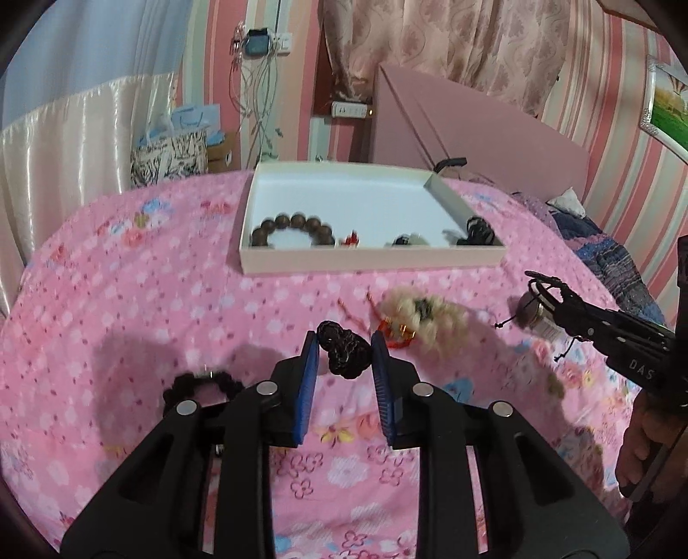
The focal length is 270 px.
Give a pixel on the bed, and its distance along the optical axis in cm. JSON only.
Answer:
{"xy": [129, 301], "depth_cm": 20.3}

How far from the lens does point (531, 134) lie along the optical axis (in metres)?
1.10

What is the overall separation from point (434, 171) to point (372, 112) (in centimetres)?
37.5

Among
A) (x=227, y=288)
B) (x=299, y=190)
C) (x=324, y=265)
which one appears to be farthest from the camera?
(x=299, y=190)

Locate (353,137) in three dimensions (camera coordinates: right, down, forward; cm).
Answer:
(4.2, -59.5, 105.1)

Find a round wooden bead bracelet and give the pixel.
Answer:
[295, 232]

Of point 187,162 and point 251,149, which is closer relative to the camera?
point 187,162

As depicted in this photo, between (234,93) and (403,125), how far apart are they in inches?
26.96

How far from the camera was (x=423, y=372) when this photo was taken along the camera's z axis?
0.20 metres

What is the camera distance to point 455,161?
1052 mm

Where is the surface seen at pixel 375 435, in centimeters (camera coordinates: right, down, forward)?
(2.1, 11.1, 15.8)

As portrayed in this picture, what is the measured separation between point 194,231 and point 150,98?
2.867ft

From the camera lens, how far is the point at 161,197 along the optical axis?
330 millimetres

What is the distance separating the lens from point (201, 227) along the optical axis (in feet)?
1.00

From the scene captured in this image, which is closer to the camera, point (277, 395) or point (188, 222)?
point (277, 395)

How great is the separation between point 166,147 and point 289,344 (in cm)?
64.7

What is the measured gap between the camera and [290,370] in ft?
0.28

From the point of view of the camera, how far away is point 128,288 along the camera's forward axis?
21.3 centimetres

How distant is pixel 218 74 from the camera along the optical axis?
0.71 meters

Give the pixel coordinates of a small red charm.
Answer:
(351,239)
